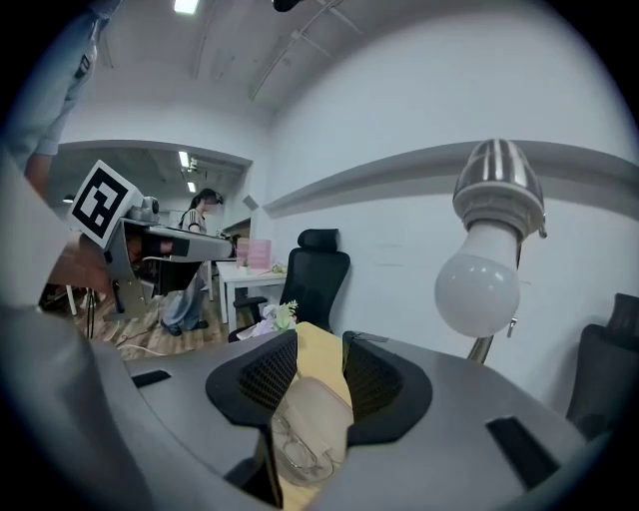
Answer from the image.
**Where along the depth axis is the surface at 292,285, counting from the camera in centimeters? No need to be exact. Spell it out.**
one hundred nine centimetres

**what is distance of the surface at 234,143 to the camera
In centimeters, please. No need to be exact. Spell it out.**
one hundred forty-nine centimetres

**What's the 3D distance the surface at 292,285 to the surface at 234,143 in centimeters? No need to be exact. Spell it out.**
one hundred ninety-two centimetres

**Compared with the surface at 419,336, is the surface at 331,206 closer to the camera? Return a boolean.**
false

**Which of the surface at 309,389 and the surface at 300,334 is at the front, depth-wise?**
the surface at 309,389

